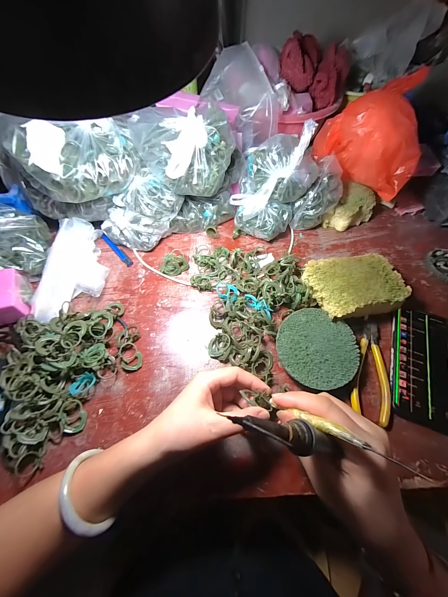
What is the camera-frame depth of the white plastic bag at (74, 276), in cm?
35.5
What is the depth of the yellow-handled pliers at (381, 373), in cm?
30.6
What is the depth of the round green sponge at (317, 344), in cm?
30.8
